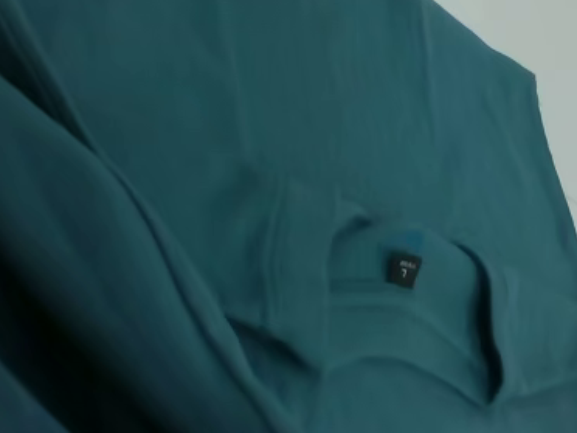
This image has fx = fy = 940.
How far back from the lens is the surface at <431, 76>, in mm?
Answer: 555 mm
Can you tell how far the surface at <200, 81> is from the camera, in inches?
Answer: 14.2 in
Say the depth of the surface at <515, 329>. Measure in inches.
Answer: 19.6 in
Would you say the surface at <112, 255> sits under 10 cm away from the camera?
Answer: no
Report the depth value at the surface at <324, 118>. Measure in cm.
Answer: 43.2 cm
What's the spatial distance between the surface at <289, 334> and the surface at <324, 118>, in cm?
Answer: 12.4 cm
